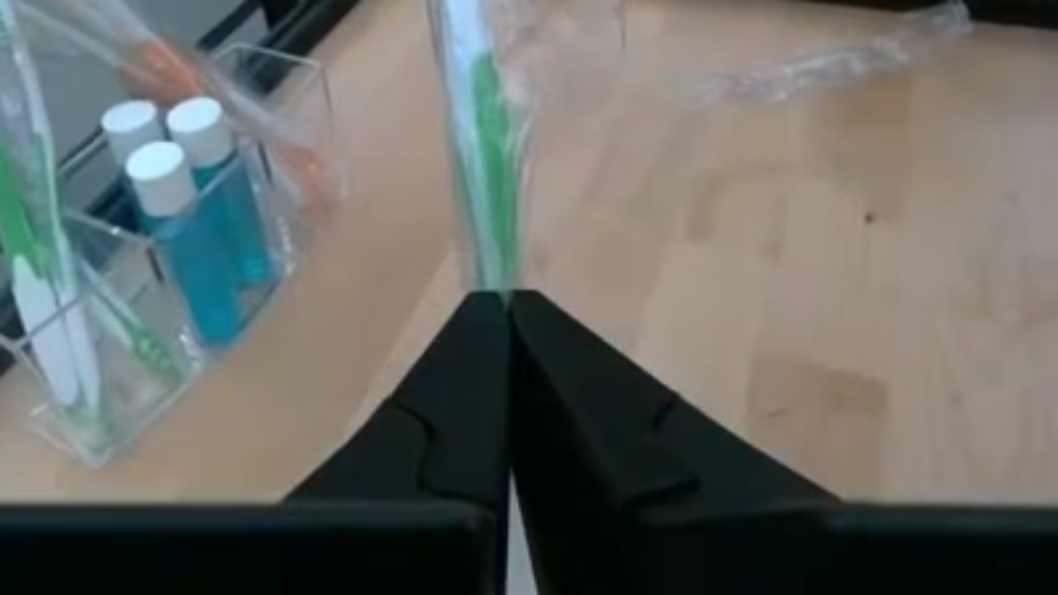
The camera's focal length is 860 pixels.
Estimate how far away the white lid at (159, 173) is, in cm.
32.5
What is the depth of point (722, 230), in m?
0.39
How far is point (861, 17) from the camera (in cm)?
50.8
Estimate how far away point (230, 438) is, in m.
0.34
